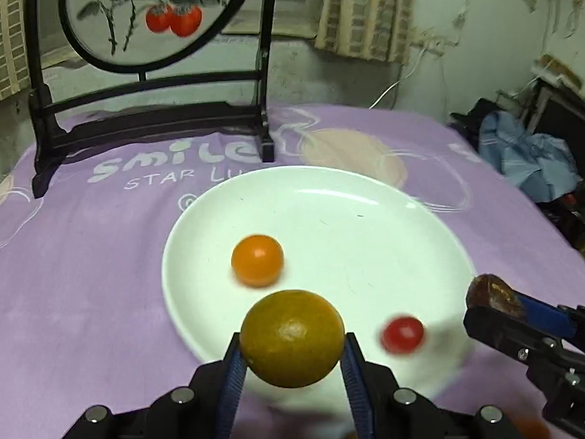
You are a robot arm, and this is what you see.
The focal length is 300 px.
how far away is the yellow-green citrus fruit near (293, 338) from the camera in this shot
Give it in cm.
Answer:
Depth: 10.6 centimeters.
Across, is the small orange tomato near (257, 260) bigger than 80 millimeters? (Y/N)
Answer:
N
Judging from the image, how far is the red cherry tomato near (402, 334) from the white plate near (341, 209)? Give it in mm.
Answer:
I'd say 165 millimeters.
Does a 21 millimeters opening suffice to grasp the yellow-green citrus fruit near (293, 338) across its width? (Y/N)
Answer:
N
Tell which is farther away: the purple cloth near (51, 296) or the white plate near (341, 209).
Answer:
My answer is the white plate.
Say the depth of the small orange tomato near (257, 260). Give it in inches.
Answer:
Its depth is about 8.2 inches.
